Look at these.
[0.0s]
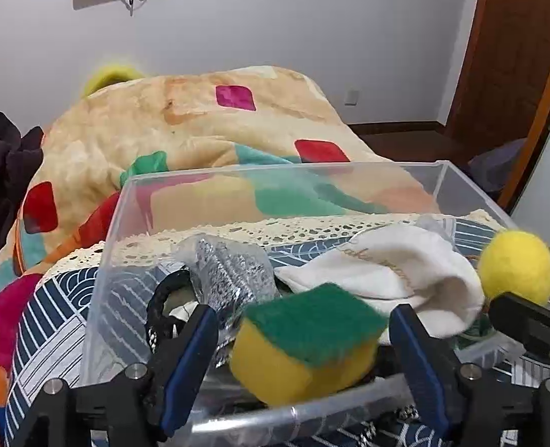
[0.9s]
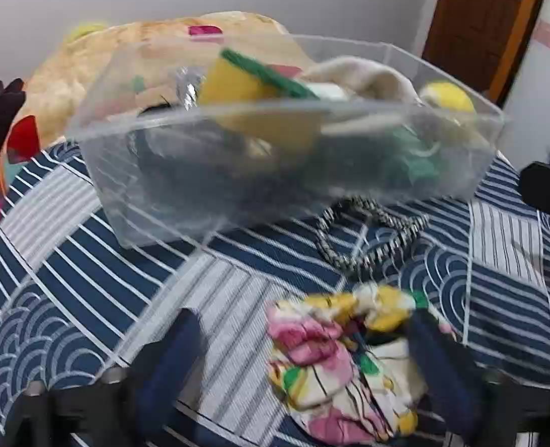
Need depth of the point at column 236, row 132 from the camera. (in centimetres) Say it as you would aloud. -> twelve centimetres
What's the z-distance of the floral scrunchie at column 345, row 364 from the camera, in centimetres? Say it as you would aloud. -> ten centimetres
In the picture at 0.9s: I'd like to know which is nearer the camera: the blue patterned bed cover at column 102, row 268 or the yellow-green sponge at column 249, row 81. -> the yellow-green sponge
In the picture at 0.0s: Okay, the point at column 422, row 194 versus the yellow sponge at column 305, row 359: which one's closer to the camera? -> the yellow sponge at column 305, row 359
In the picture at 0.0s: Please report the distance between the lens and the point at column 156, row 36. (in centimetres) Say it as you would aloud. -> one hundred nine centimetres
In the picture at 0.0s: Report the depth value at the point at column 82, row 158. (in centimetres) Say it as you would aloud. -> forty-eight centimetres
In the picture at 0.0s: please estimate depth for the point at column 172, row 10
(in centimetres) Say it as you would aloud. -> one hundred four centimetres
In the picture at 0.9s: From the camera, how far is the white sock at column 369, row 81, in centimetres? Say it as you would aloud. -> sixteen centimetres
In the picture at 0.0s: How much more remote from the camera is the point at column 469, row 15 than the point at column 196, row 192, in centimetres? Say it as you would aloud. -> one hundred nineteen centimetres
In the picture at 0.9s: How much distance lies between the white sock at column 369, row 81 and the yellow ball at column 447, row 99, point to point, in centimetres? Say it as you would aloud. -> six centimetres
